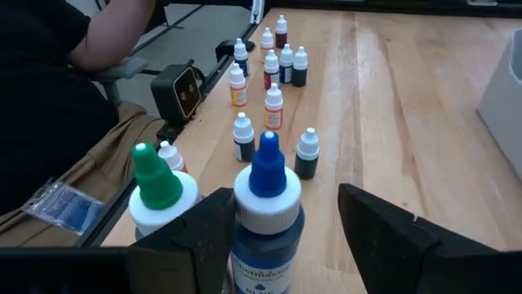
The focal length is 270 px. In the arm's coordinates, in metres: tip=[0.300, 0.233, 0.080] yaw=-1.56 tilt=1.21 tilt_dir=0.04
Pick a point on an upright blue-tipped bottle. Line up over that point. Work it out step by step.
Upright blue-tipped bottle: pixel (268, 207)
Spot straight below the gripper: (287, 193)
Error right in the picture ~ -0.007 m
Error up in the picture ~ -0.011 m
Picture right, in the arm's axes = (cos(yaw), sin(yaw)) = (cos(-1.56), sin(-1.56)) = (0.011, -1.000)
Picture up, in the arm's axes = (-sin(yaw), cos(yaw)) = (1.000, 0.011)
Move = error right * picture right + error up * picture up = -0.007 * (0.011, -1.000) + (-0.011) * (1.000, 0.011) = (-0.011, 0.007) m
Goal = tip + move = (0.300, 0.233) + (-0.011, 0.007) = (0.289, 0.240) m
Length of the move = sqrt((-0.011)**2 + 0.007**2) = 0.013 m
Lined up before moving (within 0.02 m)? 0.013 < 0.02, so yes
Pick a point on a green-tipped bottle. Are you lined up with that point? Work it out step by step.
Green-tipped bottle: pixel (156, 189)
Spot straight below the gripper: (287, 193)
Error right in the picture ~ -0.047 m
Error up in the picture ~ -0.008 m
Picture right, in the arm's axes = (cos(yaw), sin(yaw)) = (cos(-1.56), sin(-1.56)) = (0.011, -1.000)
Picture up, in the arm's axes = (-sin(yaw), cos(yaw)) = (1.000, 0.011)
Move = error right * picture right + error up * picture up = -0.047 * (0.011, -1.000) + (-0.008) * (1.000, 0.011) = (-0.009, 0.047) m
Goal = tip + move = (0.300, 0.233) + (-0.009, 0.047) = (0.291, 0.280) m
Length of the move = sqrt((-0.009)**2 + 0.047**2) = 0.048 m
Lined up (within 0.02 m)? 0.048 >= 0.02, so no
